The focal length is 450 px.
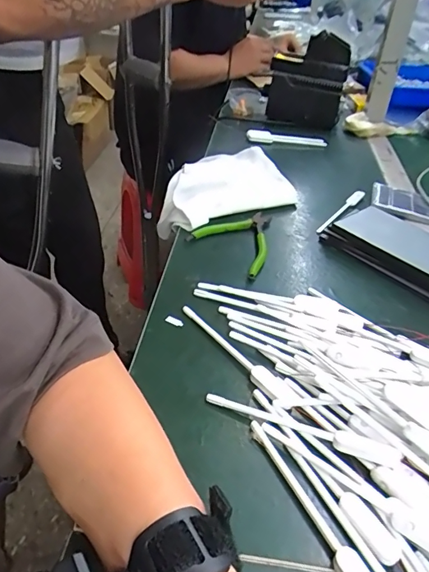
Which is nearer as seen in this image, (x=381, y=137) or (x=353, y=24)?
(x=381, y=137)

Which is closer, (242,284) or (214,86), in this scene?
(242,284)

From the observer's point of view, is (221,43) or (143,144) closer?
(143,144)

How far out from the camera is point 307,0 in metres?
2.111

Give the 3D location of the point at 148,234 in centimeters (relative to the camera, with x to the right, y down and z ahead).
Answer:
(-15.2, -11.9, 102.8)

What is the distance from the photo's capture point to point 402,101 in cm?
109.1

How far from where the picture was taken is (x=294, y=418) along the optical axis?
0.345m

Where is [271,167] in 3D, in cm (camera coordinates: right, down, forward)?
(8.8, -18.4, 68.8)

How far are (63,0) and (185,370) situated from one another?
1.310 feet

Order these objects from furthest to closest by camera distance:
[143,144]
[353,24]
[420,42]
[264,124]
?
[420,42]
[353,24]
[143,144]
[264,124]

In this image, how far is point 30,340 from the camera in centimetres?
27.1

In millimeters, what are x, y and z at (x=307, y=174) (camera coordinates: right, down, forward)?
(154, -185, 738)

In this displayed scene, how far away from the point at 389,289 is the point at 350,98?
0.641 m

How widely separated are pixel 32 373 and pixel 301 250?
363 mm

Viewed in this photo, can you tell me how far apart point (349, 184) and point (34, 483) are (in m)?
0.931

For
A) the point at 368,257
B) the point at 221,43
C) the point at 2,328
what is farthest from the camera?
the point at 221,43

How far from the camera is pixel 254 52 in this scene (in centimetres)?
109.4

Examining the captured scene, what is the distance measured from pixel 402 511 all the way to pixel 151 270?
0.863 m

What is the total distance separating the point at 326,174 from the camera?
0.731 meters

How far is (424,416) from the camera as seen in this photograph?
0.326 meters

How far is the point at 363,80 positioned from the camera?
1.156 meters

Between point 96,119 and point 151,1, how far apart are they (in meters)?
1.809

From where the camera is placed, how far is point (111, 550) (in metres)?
0.222
